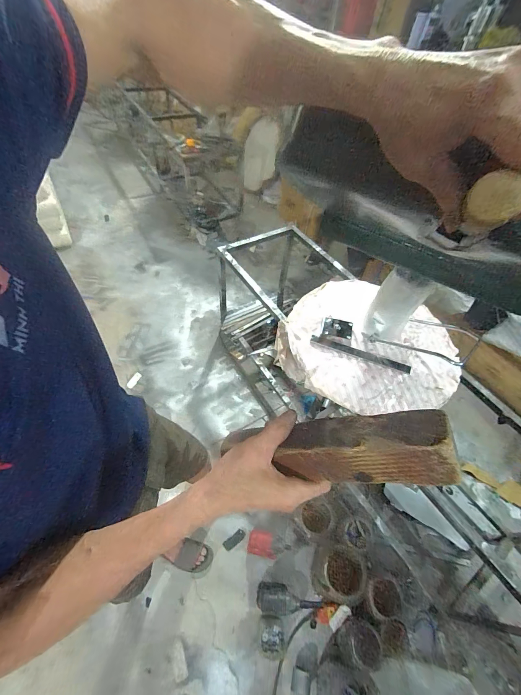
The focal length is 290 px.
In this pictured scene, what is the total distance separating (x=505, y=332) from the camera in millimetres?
1522

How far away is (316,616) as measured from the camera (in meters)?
1.09

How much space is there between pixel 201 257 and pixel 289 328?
1487mm

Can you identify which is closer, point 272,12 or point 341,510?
point 272,12

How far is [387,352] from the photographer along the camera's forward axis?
1021 millimetres

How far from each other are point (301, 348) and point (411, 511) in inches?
37.26

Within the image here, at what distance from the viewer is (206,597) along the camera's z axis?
3.710ft

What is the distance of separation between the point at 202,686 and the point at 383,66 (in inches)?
61.75

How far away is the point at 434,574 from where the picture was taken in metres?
1.21

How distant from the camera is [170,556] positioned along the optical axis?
1154 millimetres

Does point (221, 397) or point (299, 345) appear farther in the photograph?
point (221, 397)

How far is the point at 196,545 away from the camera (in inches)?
47.28

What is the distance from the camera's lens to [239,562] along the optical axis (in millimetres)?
1189

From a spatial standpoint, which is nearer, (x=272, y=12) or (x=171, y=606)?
(x=272, y=12)

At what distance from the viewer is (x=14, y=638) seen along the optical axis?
24.1cm

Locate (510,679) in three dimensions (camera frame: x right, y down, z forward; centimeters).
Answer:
(92.0, 122.0, 106.3)

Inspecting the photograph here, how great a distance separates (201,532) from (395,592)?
0.78 metres

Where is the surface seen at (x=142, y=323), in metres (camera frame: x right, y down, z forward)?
(-0.782, -0.161, 1.916)

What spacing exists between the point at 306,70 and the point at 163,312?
1892 millimetres

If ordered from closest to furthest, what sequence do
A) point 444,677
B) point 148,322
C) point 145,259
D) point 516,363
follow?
point 444,677 < point 516,363 < point 148,322 < point 145,259

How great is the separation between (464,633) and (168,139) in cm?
326.4

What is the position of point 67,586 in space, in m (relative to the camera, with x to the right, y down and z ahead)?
(-0.177, 0.219, 0.265)

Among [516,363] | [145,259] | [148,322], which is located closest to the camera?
[516,363]
